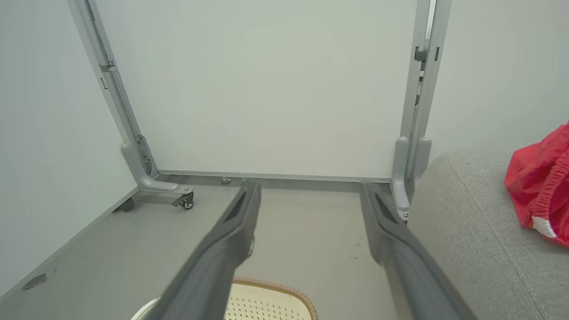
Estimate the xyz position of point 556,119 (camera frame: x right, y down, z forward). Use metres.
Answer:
(0.769, -0.116, 0.651)

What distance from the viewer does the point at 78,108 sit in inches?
29.04

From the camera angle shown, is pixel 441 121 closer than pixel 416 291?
No

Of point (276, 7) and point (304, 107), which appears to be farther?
point (304, 107)

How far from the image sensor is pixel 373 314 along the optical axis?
530 mm

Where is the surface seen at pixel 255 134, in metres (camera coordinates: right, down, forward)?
(-0.101, -0.086, 0.897)

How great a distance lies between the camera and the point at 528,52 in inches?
23.82

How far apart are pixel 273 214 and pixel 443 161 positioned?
0.557 m

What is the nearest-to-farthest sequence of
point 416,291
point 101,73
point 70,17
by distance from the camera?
point 416,291 → point 70,17 → point 101,73

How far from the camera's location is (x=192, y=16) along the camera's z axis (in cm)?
76.3

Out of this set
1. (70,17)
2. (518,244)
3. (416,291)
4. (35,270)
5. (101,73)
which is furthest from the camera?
(101,73)

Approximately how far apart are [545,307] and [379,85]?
63.7 centimetres

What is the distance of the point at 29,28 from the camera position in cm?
61.1

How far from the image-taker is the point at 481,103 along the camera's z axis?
685mm

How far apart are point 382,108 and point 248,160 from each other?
0.499 m

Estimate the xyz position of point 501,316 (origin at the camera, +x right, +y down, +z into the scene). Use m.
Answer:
(0.221, 0.159, 0.232)

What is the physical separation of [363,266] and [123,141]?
0.858 m

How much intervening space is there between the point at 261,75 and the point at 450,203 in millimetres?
625

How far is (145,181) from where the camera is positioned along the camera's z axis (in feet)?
3.067

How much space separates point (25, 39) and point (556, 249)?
1039mm

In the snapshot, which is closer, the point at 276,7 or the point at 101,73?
the point at 276,7

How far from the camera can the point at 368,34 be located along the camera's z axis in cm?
68.3

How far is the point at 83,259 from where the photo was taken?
776 millimetres
